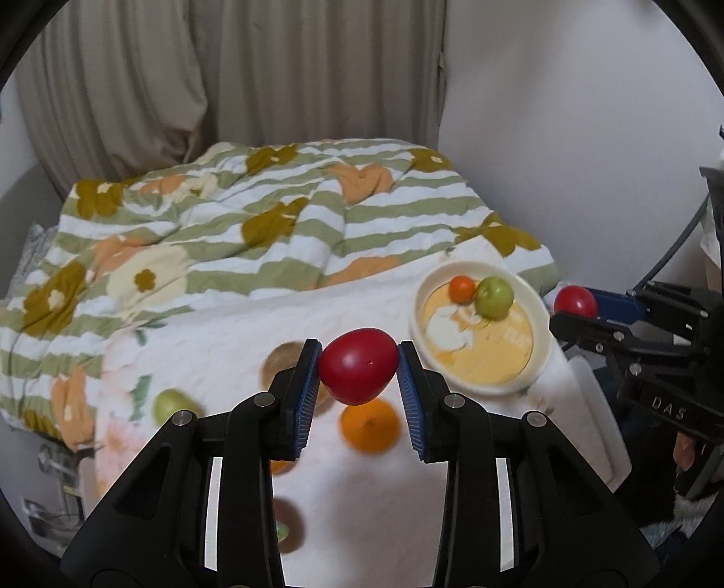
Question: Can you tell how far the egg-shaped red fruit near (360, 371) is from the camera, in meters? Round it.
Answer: 0.10 meters, roughly.

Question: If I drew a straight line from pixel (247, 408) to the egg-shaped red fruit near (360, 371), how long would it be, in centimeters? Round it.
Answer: Looks like 4 centimeters.

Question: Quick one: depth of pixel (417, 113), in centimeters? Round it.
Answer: Depth: 126 centimeters.

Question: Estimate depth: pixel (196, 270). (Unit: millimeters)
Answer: 627 millimeters or so.

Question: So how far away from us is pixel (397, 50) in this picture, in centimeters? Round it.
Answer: Somewhere near 99 centimeters.

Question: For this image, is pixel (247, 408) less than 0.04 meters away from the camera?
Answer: Nope

